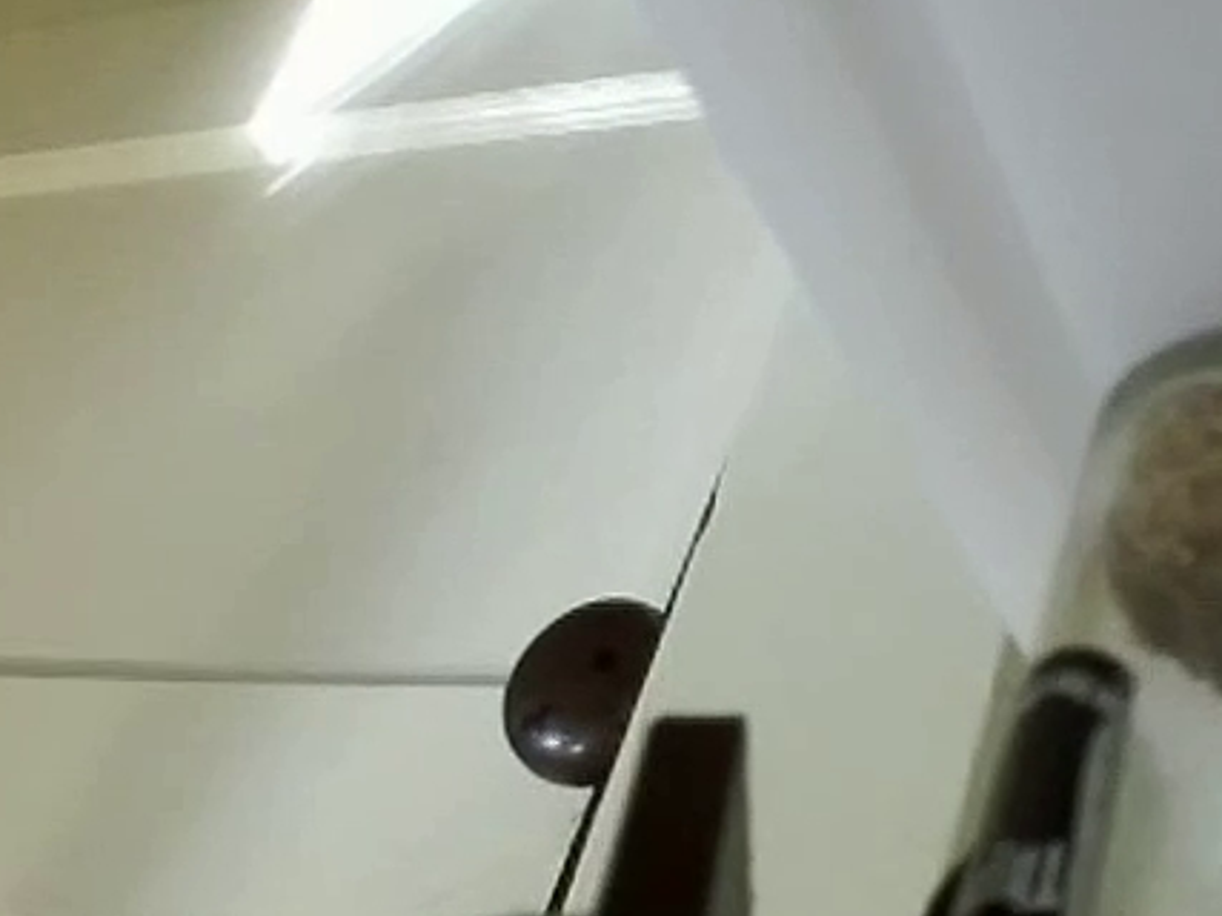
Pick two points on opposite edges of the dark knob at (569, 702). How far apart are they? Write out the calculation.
Real size: about 5.4 cm
Opposite edges: (544, 776), (604, 600)
Size in pixels = sqrt((604 - 544)^2 + (776 - 600)^2) = 186 px
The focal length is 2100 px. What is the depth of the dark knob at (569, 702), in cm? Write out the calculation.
Distance from the camera = focal length * real size / size in pixels = 2100 * 5.4 / 186 = 61.0 cm
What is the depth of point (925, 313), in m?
0.170
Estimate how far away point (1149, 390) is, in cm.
15.9
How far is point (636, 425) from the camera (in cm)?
75.0
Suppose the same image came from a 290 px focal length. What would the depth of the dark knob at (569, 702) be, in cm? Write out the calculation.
Distance from the camera = focal length * real size / size in pixels = 290 * 5.4 / 186 = 8.4 cm
